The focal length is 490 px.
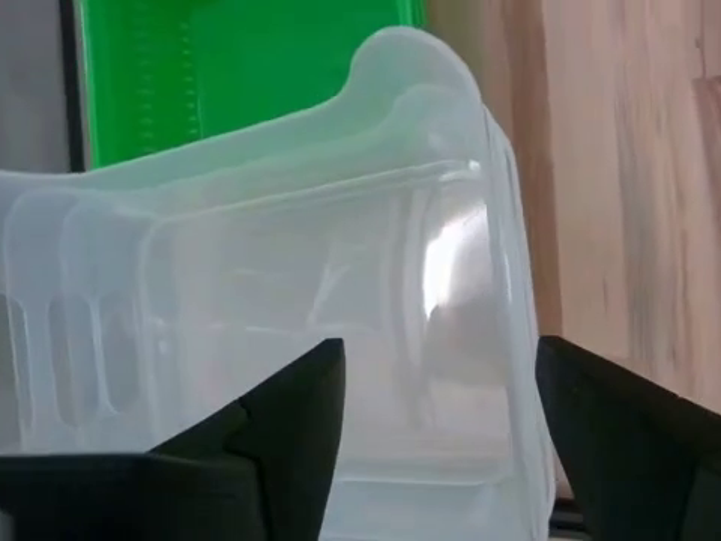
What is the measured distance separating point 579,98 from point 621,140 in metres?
0.04

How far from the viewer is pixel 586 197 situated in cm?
33.9

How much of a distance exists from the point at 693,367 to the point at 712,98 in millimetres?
180

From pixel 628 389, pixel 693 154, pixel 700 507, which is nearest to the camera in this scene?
pixel 700 507

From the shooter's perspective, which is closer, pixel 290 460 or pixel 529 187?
pixel 290 460

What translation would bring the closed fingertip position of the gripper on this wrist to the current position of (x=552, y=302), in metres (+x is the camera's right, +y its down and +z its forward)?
(0.123, 0.004, 0.240)

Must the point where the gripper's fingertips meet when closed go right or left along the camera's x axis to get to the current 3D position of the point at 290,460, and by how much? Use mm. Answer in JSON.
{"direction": "left", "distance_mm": 28}

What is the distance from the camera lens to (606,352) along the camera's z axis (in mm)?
333

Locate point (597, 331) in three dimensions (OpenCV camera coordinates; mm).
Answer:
(169, 44, 335)

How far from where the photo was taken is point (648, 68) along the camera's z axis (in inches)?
12.64

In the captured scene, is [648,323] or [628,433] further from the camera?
[648,323]

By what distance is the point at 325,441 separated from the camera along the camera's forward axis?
8.8cm

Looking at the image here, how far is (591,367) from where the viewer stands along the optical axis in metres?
0.08

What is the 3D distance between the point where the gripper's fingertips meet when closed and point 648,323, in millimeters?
280

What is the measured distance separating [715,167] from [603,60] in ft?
0.35

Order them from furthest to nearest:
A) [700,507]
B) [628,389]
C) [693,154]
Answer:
1. [693,154]
2. [628,389]
3. [700,507]

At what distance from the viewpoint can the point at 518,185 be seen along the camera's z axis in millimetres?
349

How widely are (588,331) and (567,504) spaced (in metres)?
0.12

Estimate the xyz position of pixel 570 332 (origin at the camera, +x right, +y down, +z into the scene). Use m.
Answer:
(0.153, 0.045, 0.343)

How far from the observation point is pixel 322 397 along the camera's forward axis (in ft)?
0.28

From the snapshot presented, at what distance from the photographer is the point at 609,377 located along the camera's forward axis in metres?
0.08

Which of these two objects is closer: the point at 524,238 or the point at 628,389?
the point at 628,389

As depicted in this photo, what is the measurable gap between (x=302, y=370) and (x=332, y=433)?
0.053ft

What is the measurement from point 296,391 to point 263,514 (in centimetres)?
2.0

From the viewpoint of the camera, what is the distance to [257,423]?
6.8cm

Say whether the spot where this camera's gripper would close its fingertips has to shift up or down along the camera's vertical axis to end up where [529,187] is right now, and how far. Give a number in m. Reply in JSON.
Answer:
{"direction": "up", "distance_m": 0.082}

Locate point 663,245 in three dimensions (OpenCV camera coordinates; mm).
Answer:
(207, -17, 317)
